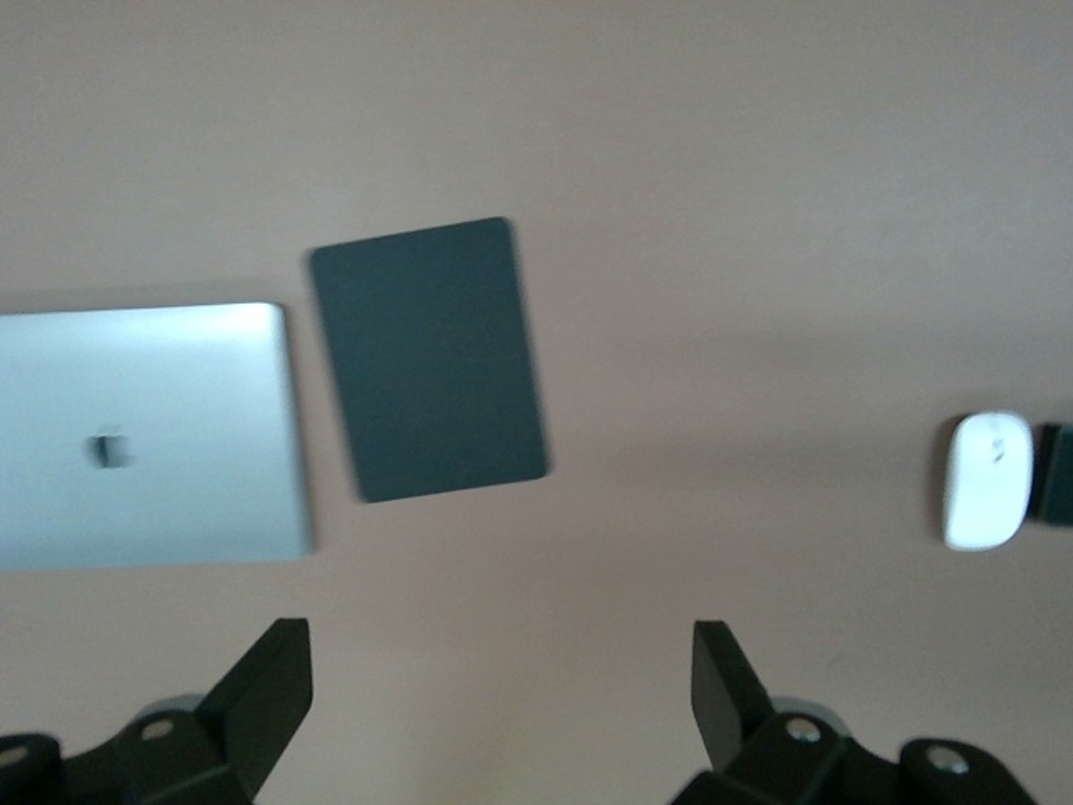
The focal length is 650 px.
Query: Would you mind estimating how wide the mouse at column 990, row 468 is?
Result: ~63 mm
